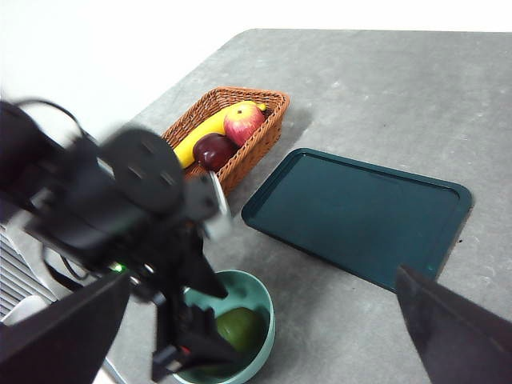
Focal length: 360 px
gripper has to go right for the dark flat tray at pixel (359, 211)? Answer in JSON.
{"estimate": true}
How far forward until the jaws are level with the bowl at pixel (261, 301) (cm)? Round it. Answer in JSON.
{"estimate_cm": 22}
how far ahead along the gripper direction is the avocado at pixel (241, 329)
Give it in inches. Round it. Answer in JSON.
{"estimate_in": 7}
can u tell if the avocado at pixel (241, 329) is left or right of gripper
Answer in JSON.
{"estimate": "left"}
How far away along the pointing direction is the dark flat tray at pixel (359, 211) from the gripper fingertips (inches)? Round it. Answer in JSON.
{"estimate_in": 13}
